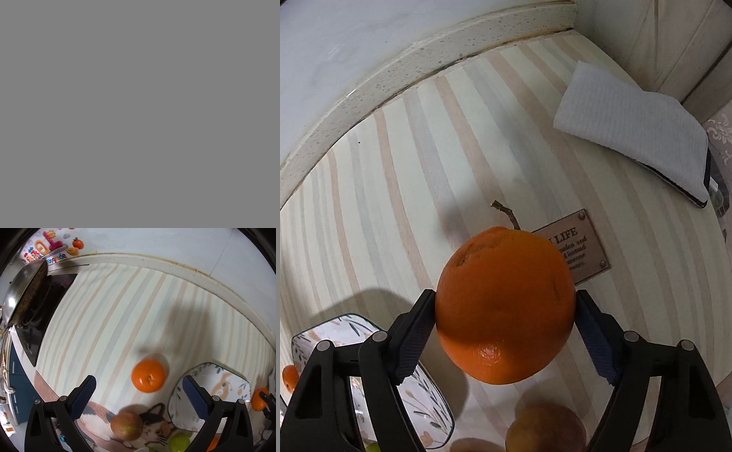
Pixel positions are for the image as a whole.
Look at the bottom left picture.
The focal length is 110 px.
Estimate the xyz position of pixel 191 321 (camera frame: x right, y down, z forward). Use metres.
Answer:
(0.130, -0.058, 0.235)

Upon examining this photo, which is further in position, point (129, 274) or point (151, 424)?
point (129, 274)

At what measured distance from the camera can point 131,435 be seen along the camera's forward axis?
0.481 feet

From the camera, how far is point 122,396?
0.222m

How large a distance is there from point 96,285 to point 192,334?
1.030 feet

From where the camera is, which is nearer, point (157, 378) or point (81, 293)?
point (157, 378)

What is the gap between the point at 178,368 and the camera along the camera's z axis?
0.727ft

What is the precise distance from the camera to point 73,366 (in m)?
0.243

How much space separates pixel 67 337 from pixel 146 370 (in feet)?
0.805

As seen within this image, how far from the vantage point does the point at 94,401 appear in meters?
0.225

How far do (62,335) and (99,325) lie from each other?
5.33 inches

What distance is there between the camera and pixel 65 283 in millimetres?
301

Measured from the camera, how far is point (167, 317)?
24.2cm

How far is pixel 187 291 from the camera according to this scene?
0.816 feet

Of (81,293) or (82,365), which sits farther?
(81,293)

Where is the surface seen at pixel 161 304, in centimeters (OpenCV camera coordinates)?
(5.9, -10.1, 24.8)

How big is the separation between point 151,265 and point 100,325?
0.778ft
